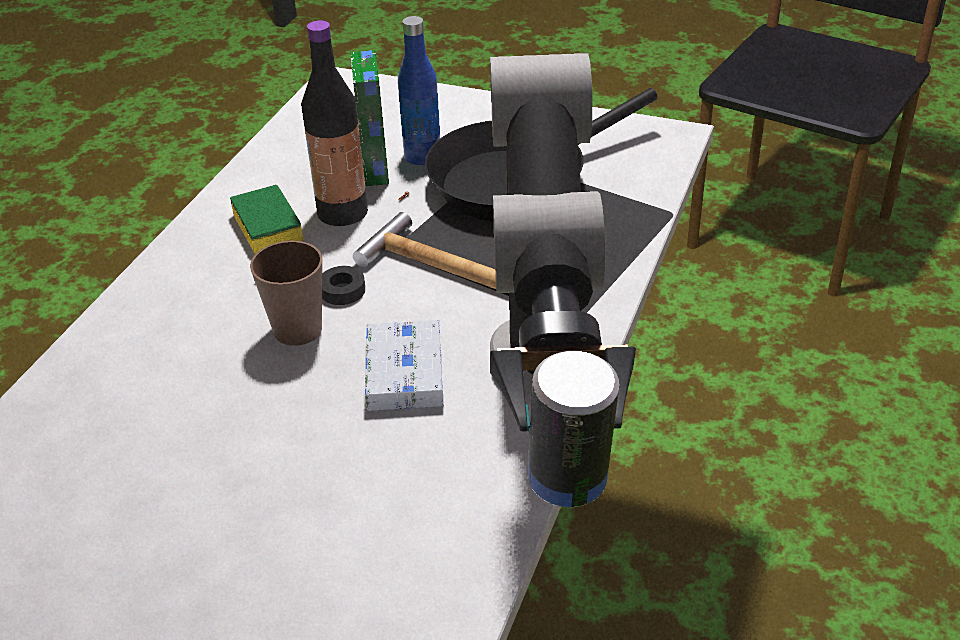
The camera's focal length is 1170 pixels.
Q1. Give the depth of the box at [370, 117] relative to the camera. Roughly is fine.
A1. 173 centimeters, roughly.

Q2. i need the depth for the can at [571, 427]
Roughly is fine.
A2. Depth: 88 centimeters.

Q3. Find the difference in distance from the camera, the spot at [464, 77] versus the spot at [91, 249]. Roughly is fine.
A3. By about 66 centimeters.

